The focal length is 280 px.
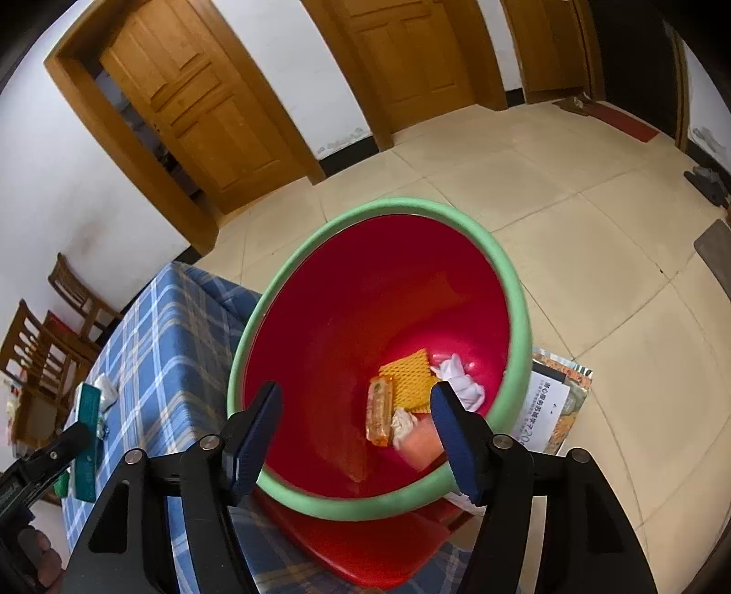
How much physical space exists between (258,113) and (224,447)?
5.948 ft

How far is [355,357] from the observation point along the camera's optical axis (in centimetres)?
38.4

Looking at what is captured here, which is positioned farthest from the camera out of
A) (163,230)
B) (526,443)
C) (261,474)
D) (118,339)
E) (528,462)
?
(163,230)

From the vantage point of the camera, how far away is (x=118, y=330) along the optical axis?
0.352 meters

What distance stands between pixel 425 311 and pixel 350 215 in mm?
165

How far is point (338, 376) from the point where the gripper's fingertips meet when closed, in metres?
0.247

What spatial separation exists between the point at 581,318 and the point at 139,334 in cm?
92.0

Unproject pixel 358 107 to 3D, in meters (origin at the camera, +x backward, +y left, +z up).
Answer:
(-1.257, 0.003, 1.126)

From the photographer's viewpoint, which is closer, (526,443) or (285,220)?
(526,443)

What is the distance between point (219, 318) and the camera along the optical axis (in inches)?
15.39

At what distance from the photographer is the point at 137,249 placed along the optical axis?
148.2 centimetres

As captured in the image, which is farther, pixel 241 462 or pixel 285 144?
pixel 285 144

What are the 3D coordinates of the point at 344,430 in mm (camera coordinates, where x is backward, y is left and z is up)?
(-349, 19, -155)

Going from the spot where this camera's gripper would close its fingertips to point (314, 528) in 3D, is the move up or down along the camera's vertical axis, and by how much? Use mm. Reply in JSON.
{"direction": "down", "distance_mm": 130}

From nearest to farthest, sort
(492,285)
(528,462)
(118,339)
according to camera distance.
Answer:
(528,462)
(492,285)
(118,339)

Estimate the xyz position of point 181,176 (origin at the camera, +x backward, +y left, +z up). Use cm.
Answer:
(-169.4, 139.0, 106.4)

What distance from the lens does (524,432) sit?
11.66 inches

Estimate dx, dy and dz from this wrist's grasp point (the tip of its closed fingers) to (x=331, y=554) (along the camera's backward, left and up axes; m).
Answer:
(-0.017, 0.021, -0.137)

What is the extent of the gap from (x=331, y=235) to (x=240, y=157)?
1772 mm

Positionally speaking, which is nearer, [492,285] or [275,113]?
[492,285]

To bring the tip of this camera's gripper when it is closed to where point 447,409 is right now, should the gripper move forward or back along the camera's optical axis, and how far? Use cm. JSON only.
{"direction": "back", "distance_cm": 3.6}

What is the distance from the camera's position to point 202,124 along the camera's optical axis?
130.7cm

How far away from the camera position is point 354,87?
45.62 inches

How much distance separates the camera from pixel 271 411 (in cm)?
9.4

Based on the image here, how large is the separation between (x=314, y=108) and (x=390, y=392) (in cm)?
148.5

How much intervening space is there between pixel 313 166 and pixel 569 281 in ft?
4.644

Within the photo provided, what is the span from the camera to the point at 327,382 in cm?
35.0
